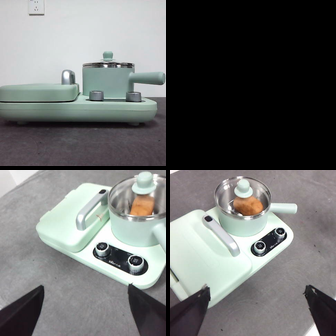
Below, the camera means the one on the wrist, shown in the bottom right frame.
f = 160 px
[request] Judging from the image, how far is pixel (255, 299) from the potato near (248, 205) (m)?
[reply] roughly 0.263m
[request] distance from camera to the potato near (248, 205) (m)?
[reply] roughly 0.432m
[request] What margin of depth does pixel (308, 253) have over pixel (233, 264) (m)?
[reply] roughly 0.131m
[request] Pixel (194, 262) is how far from the camera (m)?
[reply] roughly 0.397m
[request] What's the distance to pixel (285, 323) from the camera position (m)?
[reply] roughly 0.423m
[request] Can you tell me whether pixel (207, 277) or pixel (255, 299) is closer to the camera?
[reply] pixel (207, 277)
[request] the depth at pixel (247, 279) (m)?
[reply] roughly 0.438m
